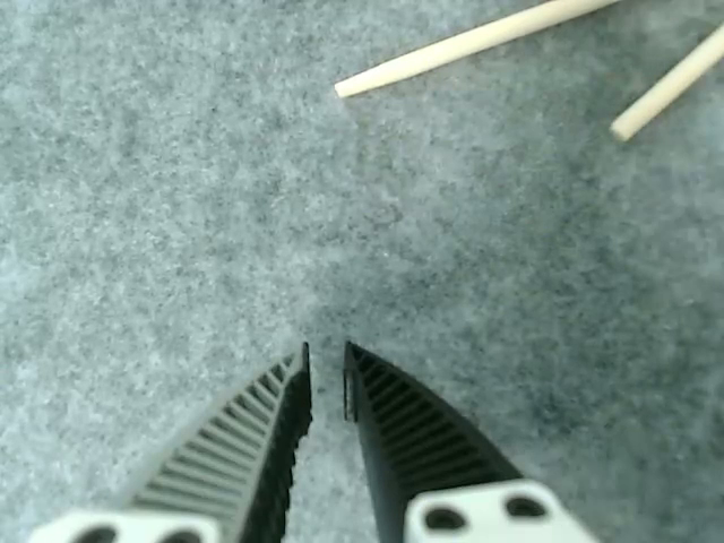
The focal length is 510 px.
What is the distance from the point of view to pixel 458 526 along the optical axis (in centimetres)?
7.4

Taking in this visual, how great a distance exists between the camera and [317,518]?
0.489 feet

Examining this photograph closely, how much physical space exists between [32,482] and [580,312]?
0.169m

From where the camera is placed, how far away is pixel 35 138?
0.490 ft

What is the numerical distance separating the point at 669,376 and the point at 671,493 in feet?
0.108

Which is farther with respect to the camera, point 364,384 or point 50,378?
point 50,378

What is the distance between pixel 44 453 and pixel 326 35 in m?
0.148

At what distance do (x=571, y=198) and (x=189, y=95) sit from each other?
0.108 metres

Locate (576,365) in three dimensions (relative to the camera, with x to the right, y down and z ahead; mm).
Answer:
(60, 26, 139)

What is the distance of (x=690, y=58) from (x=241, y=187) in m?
0.122

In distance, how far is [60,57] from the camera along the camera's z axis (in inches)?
5.78

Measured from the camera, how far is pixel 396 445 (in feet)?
0.306

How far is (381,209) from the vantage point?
0.141m

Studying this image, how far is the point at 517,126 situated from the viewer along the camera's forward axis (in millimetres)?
136

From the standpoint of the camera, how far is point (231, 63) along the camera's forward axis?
143mm

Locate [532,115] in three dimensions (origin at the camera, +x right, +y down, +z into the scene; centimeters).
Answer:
(4.7, -4.0, 13.6)

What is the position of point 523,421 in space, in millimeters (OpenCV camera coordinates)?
(47, 42, 142)

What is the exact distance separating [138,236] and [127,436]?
0.059m

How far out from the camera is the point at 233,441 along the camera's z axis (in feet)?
0.289
